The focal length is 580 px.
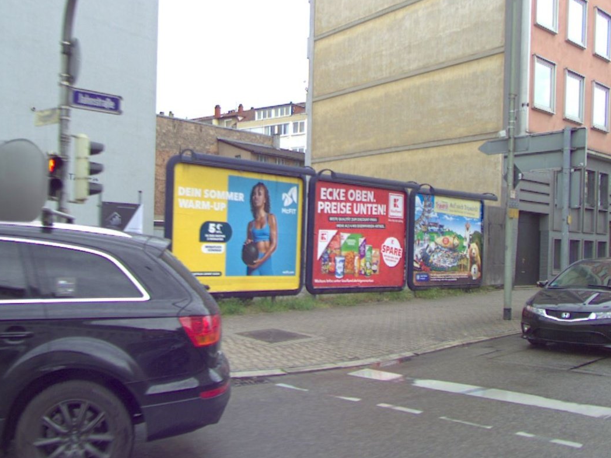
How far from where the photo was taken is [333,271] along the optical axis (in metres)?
14.5

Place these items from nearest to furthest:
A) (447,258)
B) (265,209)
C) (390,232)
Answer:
(265,209) → (390,232) → (447,258)

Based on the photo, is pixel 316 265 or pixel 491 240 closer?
pixel 316 265

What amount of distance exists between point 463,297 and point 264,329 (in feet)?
27.9

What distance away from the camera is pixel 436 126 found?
22837 millimetres

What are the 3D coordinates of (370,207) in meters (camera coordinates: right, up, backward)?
(1.67, 0.52, -15.44)

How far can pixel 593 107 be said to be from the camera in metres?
24.3

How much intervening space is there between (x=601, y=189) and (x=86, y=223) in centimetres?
2476

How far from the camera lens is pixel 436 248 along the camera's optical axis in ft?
57.0

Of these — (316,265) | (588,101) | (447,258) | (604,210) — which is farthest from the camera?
(604,210)

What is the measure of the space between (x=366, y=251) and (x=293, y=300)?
108 inches

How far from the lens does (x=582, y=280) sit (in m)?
11.7

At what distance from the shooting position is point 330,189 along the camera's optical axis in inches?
568

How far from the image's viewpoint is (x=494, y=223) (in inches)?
776

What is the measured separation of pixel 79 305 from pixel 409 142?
2124 cm

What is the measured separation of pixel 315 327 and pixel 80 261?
297 inches

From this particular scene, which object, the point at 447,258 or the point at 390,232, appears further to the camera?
the point at 447,258

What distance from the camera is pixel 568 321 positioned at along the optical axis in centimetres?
951

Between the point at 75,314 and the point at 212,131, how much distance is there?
175 feet

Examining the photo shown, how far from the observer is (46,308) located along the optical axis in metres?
3.43

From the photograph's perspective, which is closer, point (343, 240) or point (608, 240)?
point (343, 240)

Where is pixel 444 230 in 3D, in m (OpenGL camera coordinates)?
(4.02, -0.04, -17.66)

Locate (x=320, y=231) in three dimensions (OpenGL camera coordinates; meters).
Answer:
(0.34, -0.07, -14.17)
